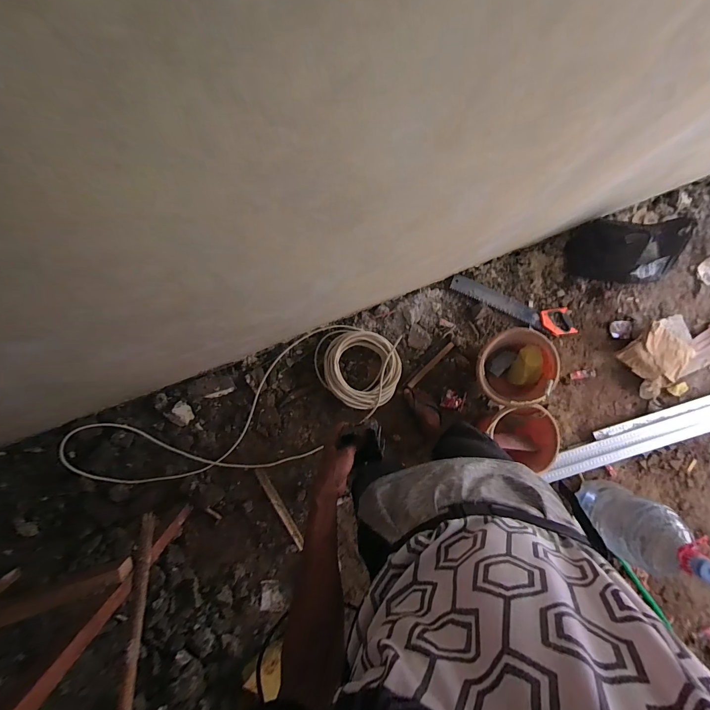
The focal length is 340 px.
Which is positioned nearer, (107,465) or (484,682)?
(484,682)

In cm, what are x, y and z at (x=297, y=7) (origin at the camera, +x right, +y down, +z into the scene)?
(-3.6, -22.5, 22.3)

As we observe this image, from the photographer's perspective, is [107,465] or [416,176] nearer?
[416,176]

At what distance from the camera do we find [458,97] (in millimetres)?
361

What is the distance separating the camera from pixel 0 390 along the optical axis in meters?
0.68

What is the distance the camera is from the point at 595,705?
0.17m

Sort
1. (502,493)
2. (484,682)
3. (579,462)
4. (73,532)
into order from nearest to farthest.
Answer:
(484,682) < (502,493) < (73,532) < (579,462)

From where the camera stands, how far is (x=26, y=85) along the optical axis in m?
0.22

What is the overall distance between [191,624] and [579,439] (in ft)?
5.34

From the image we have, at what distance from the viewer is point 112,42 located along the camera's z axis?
0.21 metres

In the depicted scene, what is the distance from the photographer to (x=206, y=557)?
122.8cm

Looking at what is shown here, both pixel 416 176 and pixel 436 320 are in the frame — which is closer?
pixel 416 176

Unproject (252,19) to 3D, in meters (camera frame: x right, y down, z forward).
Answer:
(-0.065, -0.213, 0.220)

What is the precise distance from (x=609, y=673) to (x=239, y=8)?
0.46m

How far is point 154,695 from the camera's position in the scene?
3.667ft

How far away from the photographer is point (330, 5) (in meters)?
0.23

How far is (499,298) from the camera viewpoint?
1416mm

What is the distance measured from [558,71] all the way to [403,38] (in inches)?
9.34

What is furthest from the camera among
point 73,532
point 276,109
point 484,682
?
point 73,532

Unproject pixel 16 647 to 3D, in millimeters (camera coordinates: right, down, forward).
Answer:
(-1102, 954, 1137)

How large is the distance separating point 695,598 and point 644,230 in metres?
1.50

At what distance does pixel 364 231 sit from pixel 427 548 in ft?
1.61

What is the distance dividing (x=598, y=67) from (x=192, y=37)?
18.37 inches
